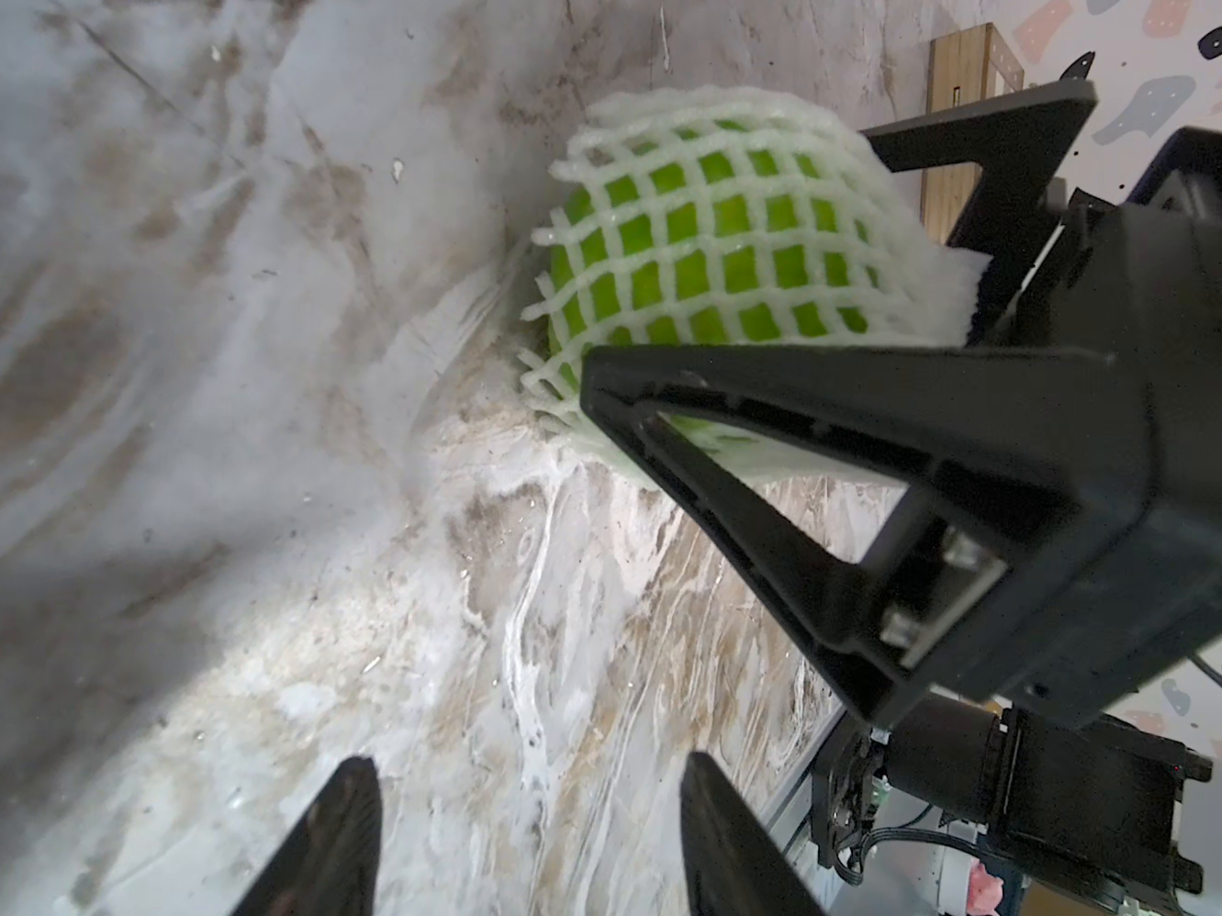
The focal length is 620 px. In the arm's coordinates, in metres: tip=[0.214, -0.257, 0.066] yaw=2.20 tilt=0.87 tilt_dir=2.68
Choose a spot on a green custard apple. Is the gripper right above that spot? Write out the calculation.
Green custard apple: at (715, 264)
Going straight down, the gripper lands at: (355, 672)
Error right in the picture ≈ 0.053 m
Error up in the picture ≈ 0.079 m
Picture right, in the arm's axes = (cos(yaw), sin(yaw)) = (cos(2.20), sin(2.20)) = (-0.589, 0.808)
Picture up, in the arm's axes = (-sin(yaw), cos(yaw)) = (-0.808, -0.589)
Move = error right * picture right + error up * picture up = 0.053 * (-0.589, 0.808) + 0.079 * (-0.808, -0.589) = (-0.095, -0.004) m
New position = tip + move = (0.214, -0.257) + (-0.095, -0.004) = (0.119, -0.261) m
Length of the move = sqrt((-0.095)^2 + (-0.004)^2) = 0.095 m
Lined up (within 0.02 m)? 0.095 >= 0.02, so no
